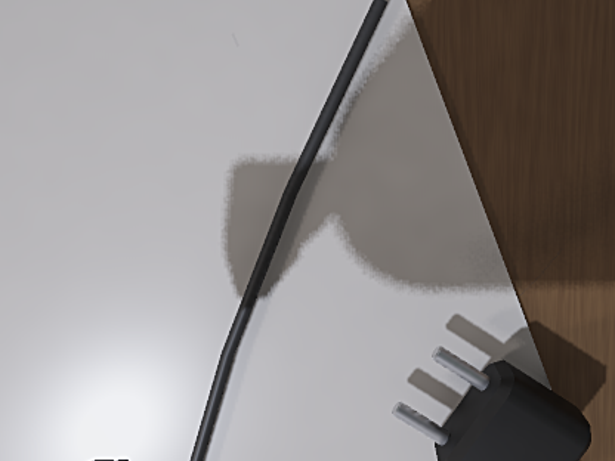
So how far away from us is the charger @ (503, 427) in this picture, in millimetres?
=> 162 mm
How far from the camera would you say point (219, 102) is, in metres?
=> 0.174 m
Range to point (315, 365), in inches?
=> 7.3 in
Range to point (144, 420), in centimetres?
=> 19.2 cm
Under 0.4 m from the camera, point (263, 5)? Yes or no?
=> yes
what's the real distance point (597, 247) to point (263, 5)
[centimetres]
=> 11.1 cm
